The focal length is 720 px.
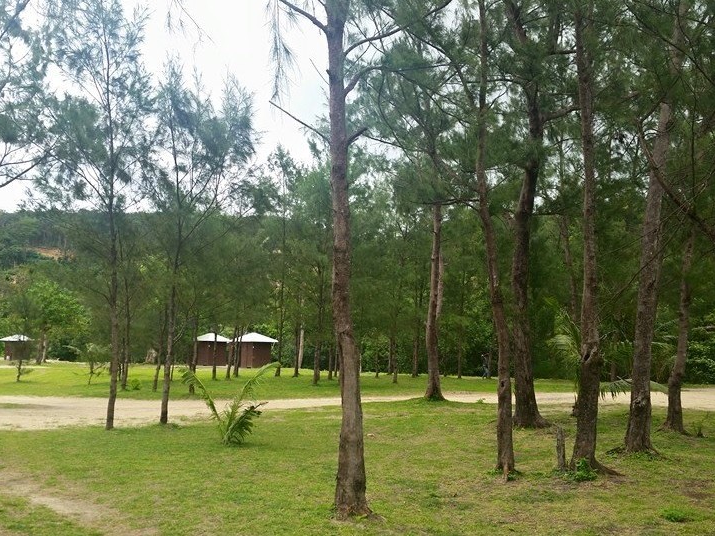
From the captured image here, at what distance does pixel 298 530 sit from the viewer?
247 inches

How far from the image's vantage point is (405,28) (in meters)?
7.32

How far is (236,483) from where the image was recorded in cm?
873

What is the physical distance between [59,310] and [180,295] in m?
31.9

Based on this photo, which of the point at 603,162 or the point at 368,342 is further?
the point at 368,342

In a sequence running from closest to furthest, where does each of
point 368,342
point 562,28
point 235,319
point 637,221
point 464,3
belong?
point 464,3, point 562,28, point 637,221, point 235,319, point 368,342

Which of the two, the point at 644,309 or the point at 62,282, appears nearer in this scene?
the point at 644,309

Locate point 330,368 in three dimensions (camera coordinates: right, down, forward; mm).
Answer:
(-1280, 4756, 33955)

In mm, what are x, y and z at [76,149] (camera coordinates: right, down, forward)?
(-5685, -2397, 14449)

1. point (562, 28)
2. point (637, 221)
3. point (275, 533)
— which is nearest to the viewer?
point (275, 533)

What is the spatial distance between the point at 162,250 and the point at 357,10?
412 inches

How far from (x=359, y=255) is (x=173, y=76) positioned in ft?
50.9

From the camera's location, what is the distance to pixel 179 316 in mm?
21820

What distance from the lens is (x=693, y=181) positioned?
6.12 m

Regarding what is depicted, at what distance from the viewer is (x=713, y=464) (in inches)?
407

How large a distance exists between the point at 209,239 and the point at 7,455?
6.79m

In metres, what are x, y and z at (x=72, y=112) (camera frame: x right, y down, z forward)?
(-5.67, -3.09, 14.20)

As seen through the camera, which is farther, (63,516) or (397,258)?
(397,258)

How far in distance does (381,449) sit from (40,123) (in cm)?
1004

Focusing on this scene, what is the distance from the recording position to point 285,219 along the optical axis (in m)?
31.7

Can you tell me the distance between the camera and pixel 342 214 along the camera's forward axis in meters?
7.15

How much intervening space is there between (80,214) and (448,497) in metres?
10.2

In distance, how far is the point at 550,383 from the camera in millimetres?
35912
